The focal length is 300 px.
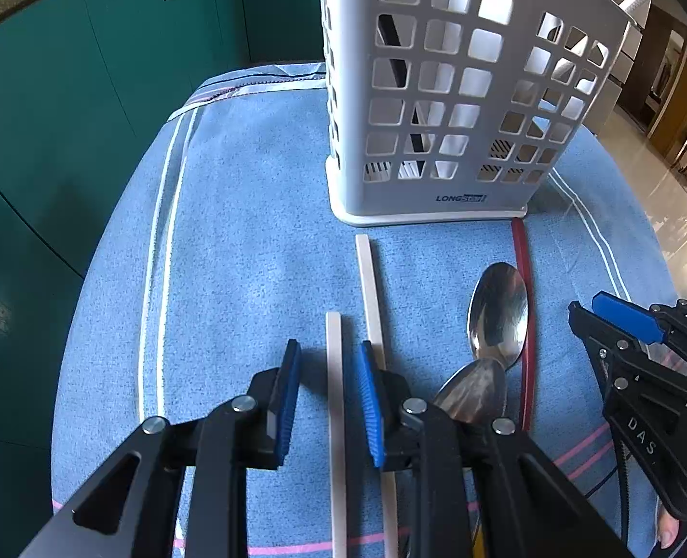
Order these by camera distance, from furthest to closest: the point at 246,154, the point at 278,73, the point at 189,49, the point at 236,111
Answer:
1. the point at 189,49
2. the point at 278,73
3. the point at 236,111
4. the point at 246,154

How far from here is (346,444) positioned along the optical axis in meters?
0.11

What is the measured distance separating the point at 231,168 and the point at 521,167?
0.605 feet

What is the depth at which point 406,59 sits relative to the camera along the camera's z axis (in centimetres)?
8.3

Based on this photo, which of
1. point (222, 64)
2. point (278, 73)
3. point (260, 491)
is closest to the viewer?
point (260, 491)

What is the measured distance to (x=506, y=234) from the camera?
6.77 inches

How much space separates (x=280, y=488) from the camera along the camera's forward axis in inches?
3.94

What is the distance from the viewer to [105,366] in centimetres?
11.7

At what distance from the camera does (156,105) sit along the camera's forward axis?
2.010 feet

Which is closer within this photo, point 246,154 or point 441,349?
point 441,349

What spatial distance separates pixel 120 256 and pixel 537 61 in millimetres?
245

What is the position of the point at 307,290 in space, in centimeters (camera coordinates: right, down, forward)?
(-1.8, 0.6, 14.6)

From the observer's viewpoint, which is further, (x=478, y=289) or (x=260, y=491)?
(x=478, y=289)

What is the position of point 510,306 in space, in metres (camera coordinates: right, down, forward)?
(0.085, 0.014, 0.133)

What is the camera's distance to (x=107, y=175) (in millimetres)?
484

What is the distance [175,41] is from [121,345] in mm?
988

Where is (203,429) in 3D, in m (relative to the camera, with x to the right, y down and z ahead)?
(-0.035, 0.039, 0.063)

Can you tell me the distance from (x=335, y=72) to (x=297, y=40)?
1.66 m

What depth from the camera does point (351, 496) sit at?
0.10 m

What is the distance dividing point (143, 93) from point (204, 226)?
734 millimetres

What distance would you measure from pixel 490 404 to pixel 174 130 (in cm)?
29.6

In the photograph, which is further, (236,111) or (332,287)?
(236,111)

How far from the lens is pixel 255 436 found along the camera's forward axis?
0.221 ft
